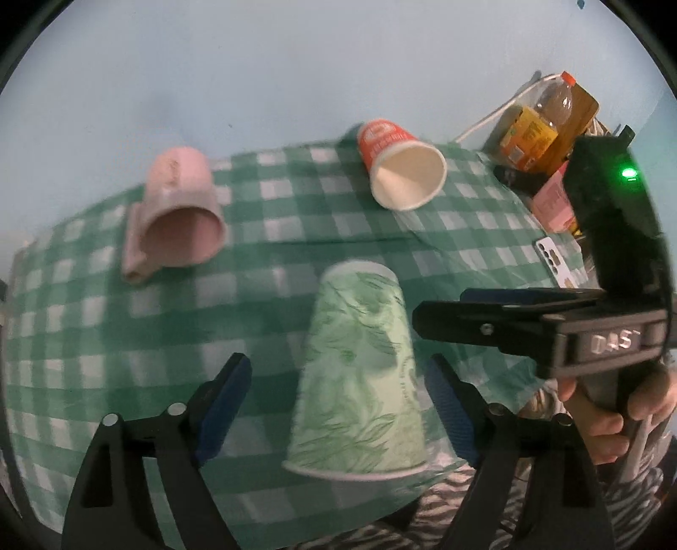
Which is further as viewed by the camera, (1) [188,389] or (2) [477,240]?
(2) [477,240]

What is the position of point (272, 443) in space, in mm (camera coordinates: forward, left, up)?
(163, 48, -117)

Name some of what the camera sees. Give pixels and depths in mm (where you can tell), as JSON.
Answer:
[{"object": "phone", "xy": [550, 258], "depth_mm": 317}, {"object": "pink pack", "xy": [554, 203]}, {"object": "green leaf-print paper cup", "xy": [360, 372], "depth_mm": 127}, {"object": "green checked tablecloth", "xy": [271, 305], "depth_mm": 212}, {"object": "red paper cup", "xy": [402, 169], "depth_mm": 299}, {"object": "pink mug", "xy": [178, 216], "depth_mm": 216}]

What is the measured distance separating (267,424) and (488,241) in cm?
32.9

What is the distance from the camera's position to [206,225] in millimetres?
217

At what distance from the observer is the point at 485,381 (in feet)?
0.705

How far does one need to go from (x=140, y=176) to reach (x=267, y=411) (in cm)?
30.7

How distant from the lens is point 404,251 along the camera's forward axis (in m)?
0.264

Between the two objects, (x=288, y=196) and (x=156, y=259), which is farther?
(x=288, y=196)

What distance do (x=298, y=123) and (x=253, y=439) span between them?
1.113 feet

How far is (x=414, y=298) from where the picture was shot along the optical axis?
0.792ft

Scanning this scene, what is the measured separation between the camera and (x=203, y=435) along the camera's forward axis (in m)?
0.063

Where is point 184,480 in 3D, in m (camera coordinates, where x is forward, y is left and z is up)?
(0.042, 0.038, -0.048)

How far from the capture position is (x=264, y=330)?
0.201 meters

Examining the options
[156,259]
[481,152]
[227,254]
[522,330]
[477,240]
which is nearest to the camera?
[522,330]

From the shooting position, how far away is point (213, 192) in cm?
19.7

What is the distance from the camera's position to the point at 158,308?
0.618ft

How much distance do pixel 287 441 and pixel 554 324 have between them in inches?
7.16
